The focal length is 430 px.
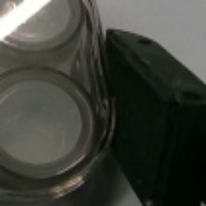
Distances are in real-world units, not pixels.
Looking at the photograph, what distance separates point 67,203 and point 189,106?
4.1cm

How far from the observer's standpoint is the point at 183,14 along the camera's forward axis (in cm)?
13.3

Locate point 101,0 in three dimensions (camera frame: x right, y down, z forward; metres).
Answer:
(-0.001, -0.031, 0.130)

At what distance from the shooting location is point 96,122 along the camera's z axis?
0.091 metres

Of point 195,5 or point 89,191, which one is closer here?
point 89,191

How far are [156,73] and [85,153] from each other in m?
0.021

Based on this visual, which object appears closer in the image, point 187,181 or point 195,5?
point 187,181

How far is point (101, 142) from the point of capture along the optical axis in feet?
0.297

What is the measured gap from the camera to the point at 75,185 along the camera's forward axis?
0.281 ft

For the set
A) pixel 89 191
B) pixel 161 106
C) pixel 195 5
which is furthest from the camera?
pixel 195 5

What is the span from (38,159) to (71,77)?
0.020 meters

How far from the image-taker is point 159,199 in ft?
0.265

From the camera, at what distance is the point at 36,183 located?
81mm

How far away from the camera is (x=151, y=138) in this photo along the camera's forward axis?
8.1 cm

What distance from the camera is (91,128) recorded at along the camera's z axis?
0.294 ft

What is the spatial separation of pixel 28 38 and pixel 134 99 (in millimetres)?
26

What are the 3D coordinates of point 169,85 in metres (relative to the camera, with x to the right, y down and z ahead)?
(0.011, -0.003, 0.080)
